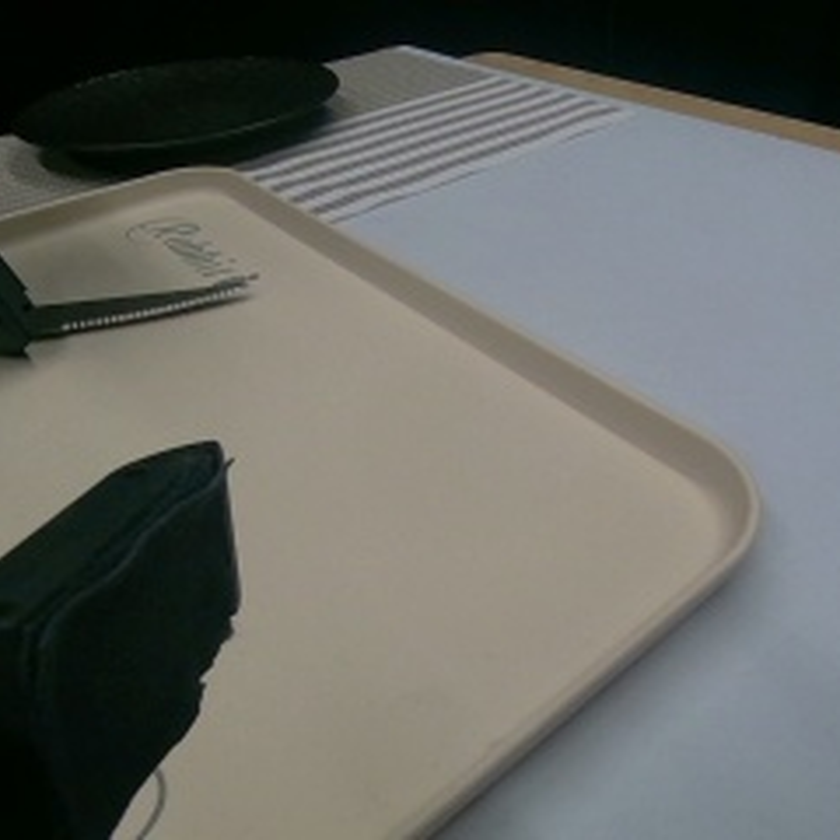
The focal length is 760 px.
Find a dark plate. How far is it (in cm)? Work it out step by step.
Pixel: (190, 113)
Edge pixels: (15, 127), (322, 103)
Apparent size = sqrt((322 - 15)^2 + (127 - 103)^2) = 308 px
Real size: about 20.0 cm
Distance = focal length * real size / apparent size = 760 * 20.0 / 308 = 49.4 cm
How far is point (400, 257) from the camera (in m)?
0.356
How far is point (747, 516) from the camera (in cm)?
20.1
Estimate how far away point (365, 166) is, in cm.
45.3
